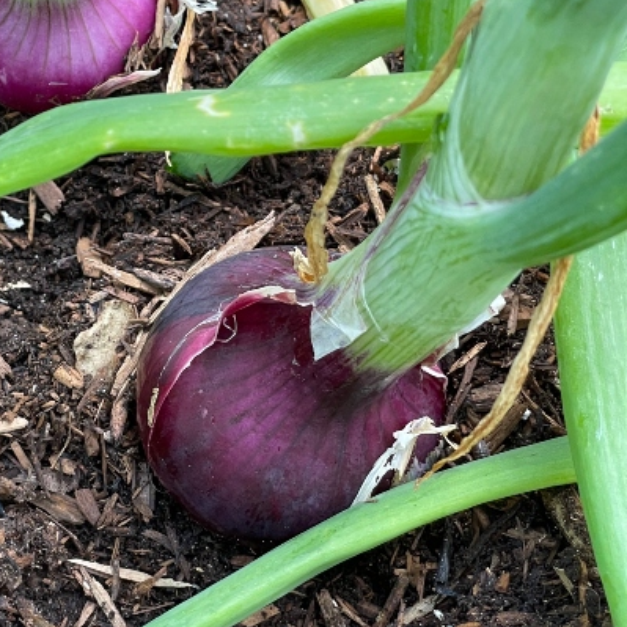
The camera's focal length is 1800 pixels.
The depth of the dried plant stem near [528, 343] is 34.5 cm.
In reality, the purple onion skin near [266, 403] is 6.1 cm wide.
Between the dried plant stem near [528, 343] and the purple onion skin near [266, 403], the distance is 8.9 cm.
